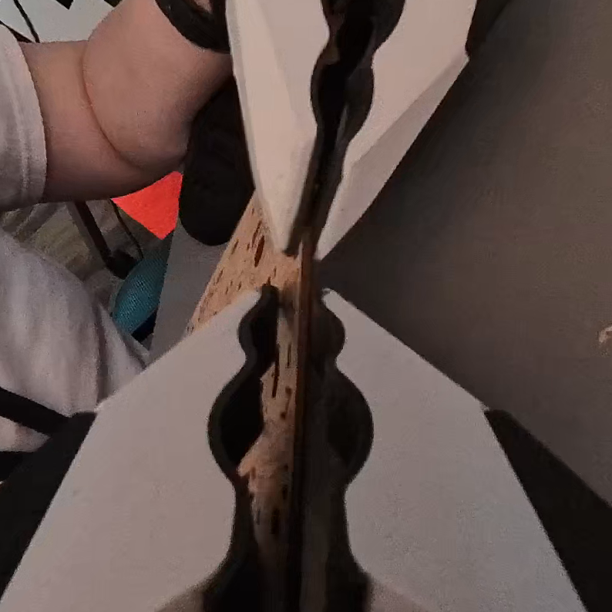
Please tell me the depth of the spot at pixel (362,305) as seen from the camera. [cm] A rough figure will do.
23 cm
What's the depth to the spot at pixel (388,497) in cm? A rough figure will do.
8 cm
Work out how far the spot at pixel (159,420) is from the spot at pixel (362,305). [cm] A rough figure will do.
15 cm
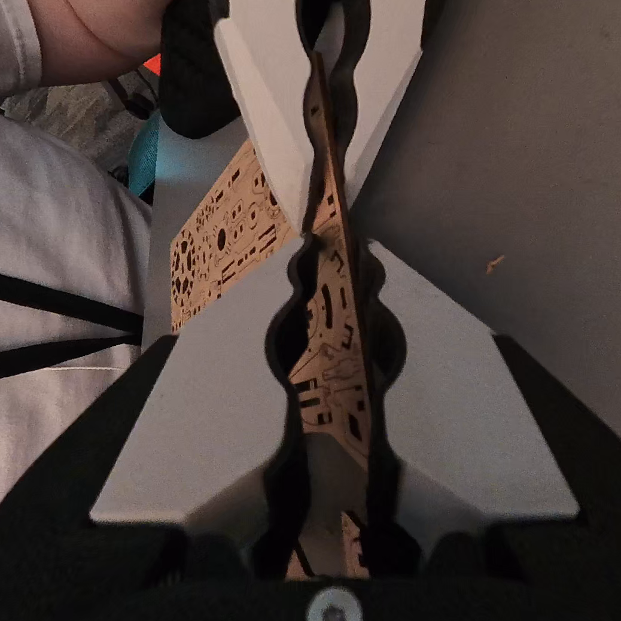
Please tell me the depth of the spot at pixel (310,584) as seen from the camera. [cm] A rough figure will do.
6 cm
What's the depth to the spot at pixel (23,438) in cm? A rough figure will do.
28 cm
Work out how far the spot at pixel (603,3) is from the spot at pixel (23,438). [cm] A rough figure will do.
33 cm
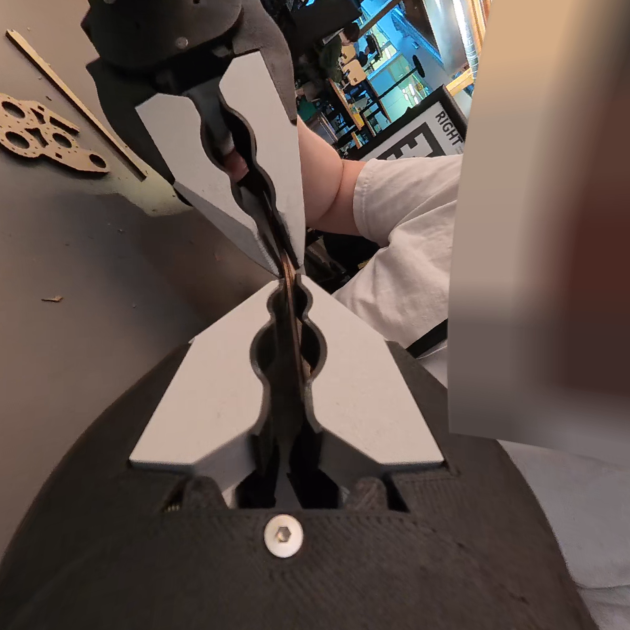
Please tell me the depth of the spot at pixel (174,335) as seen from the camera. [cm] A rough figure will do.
19 cm
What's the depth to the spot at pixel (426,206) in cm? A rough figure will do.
37 cm
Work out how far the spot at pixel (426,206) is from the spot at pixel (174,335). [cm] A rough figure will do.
31 cm
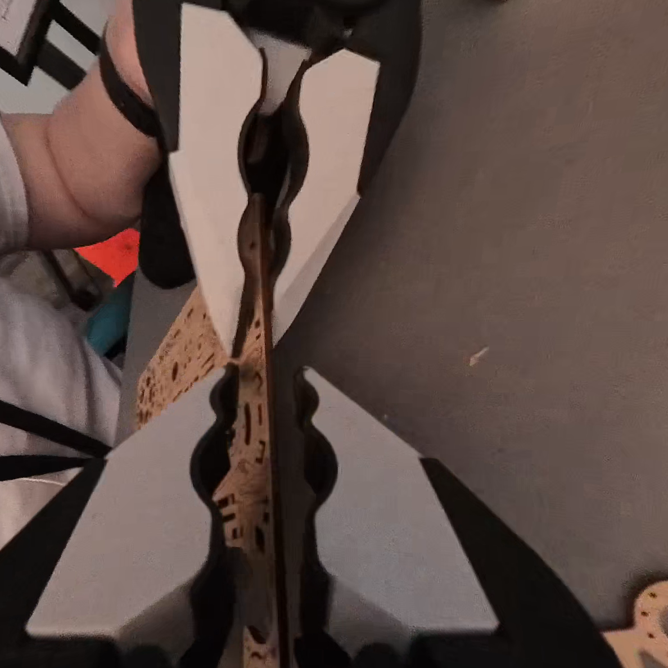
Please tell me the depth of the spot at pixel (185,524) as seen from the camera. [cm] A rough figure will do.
7 cm
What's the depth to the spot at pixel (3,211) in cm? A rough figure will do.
34 cm
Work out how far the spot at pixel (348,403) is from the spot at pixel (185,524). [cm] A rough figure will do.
5 cm
